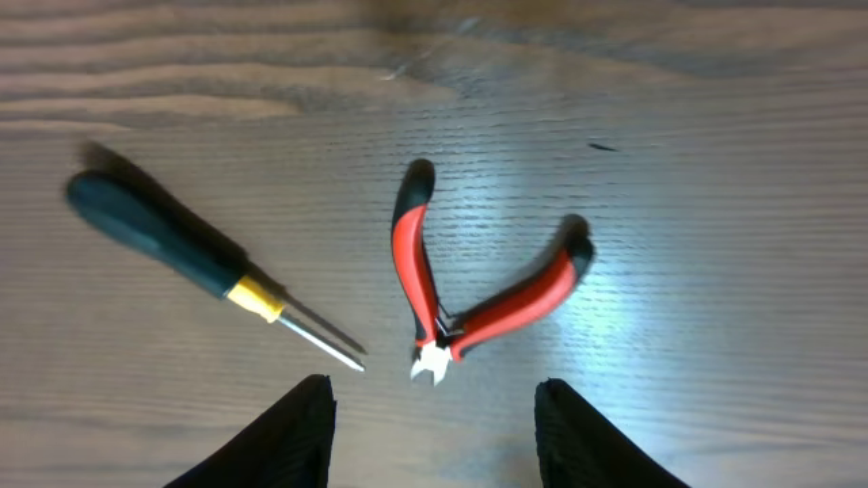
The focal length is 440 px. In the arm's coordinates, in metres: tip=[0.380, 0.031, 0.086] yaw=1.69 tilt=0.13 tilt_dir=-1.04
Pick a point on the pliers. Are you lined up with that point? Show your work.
Pliers: pixel (507, 312)
Where the gripper would land: (463, 214)
Error right in the image ≈ 0.021 m
Error up in the image ≈ -0.041 m
Image right, in the arm's axes = (cos(yaw), sin(yaw)) = (cos(1.69), sin(1.69)) = (-0.119, 0.993)
Image up, in the arm's axes = (-sin(yaw), cos(yaw)) = (-0.993, -0.119)
Move = error right · image right + error up · image up = 0.021 · (-0.119, 0.993) + (-0.041) · (-0.993, -0.119) = (0.038, 0.026) m
Target = tip + move = (0.380, 0.031) + (0.038, 0.026) = (0.418, 0.057) m
Length of the move = √(0.038² + 0.026²) = 0.046 m
Lined up (within 0.02 m)? 0.046 ≥ 0.02, so no
